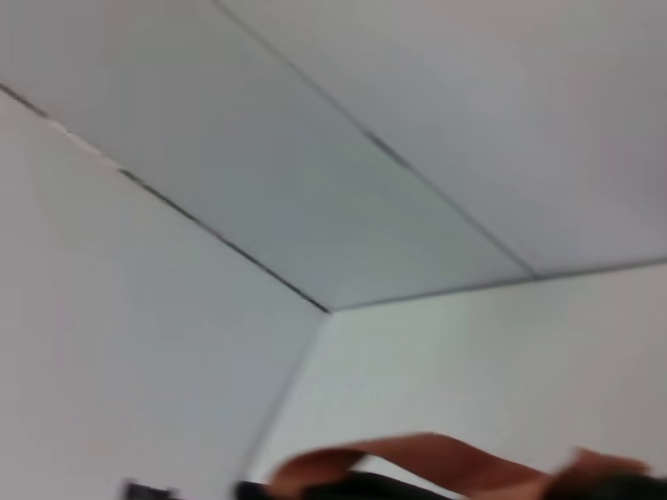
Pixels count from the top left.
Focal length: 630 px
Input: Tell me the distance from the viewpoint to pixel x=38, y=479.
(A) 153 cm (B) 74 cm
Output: (B) 74 cm
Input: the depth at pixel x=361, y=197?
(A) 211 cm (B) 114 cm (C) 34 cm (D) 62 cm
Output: (D) 62 cm
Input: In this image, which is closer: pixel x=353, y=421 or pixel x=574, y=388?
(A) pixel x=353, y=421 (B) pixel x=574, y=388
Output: (B) pixel x=574, y=388
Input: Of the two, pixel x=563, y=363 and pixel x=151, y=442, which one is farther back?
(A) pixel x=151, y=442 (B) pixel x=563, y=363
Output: (A) pixel x=151, y=442
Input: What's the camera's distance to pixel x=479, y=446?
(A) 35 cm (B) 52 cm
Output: (B) 52 cm
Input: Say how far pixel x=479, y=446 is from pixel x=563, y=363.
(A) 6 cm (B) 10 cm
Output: (B) 10 cm
